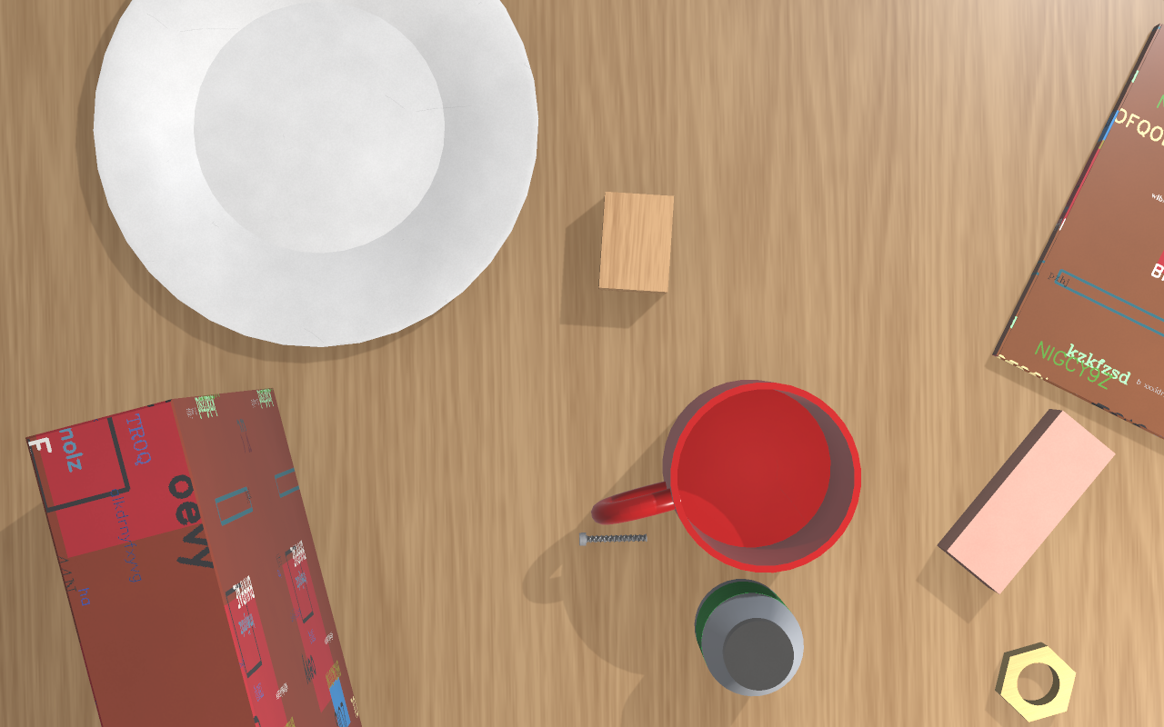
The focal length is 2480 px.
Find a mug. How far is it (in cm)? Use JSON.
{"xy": [753, 476], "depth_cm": 117.9}
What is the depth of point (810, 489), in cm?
117.9
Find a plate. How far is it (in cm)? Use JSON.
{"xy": [316, 156], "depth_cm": 117.8}
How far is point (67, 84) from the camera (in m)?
1.182
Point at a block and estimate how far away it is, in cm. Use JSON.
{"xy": [1026, 499], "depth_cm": 115.0}
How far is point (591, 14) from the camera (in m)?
1.182
